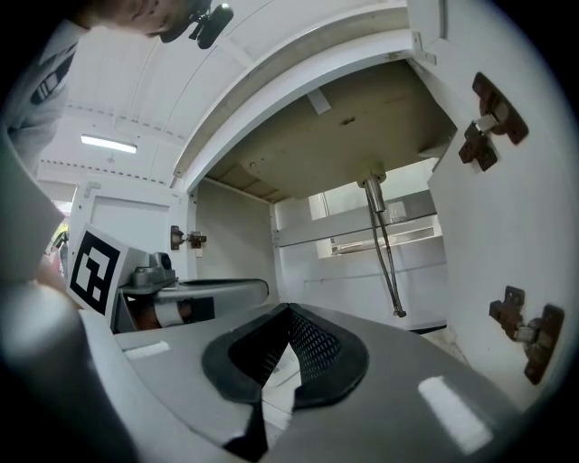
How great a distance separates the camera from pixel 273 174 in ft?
1.058

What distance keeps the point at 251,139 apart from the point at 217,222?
29.9cm

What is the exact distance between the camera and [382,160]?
272 mm

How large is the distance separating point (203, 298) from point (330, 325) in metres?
0.099

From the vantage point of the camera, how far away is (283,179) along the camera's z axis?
347 mm

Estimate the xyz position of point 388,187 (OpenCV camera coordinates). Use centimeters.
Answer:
(42.8, -19.7, 49.9)

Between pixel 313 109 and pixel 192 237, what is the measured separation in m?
0.398

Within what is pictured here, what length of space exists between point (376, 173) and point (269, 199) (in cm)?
50.6

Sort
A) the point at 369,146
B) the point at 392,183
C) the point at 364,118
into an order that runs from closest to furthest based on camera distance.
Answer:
the point at 364,118 < the point at 369,146 < the point at 392,183

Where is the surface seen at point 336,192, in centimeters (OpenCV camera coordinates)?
(26.7, -23.5, 74.3)

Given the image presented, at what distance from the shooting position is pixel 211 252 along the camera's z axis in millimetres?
390

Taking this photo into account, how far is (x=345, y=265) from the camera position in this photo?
520mm

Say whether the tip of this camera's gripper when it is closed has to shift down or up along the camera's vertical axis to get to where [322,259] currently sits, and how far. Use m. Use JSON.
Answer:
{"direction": "down", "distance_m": 0.063}

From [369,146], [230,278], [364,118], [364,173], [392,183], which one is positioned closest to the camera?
[364,118]

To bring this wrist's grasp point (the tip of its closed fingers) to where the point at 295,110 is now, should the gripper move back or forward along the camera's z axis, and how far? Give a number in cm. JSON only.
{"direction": "forward", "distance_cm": 7.7}

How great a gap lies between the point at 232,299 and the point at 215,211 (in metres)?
0.400

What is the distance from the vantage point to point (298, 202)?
653 mm

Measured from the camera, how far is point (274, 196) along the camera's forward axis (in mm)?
652

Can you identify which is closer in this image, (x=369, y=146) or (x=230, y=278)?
(x=369, y=146)

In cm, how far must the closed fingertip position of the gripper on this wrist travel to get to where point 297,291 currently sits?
57.4

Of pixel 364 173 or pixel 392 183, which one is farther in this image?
pixel 392 183

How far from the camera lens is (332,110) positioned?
175 millimetres

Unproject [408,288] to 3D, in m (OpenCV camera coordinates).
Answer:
(0.431, 0.199, 0.382)

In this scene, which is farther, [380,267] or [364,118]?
[380,267]

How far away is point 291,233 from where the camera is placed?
2.084 ft

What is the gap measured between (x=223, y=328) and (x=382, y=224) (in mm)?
484

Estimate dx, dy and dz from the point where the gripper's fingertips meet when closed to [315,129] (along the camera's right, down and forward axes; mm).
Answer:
(52, -236, 99)
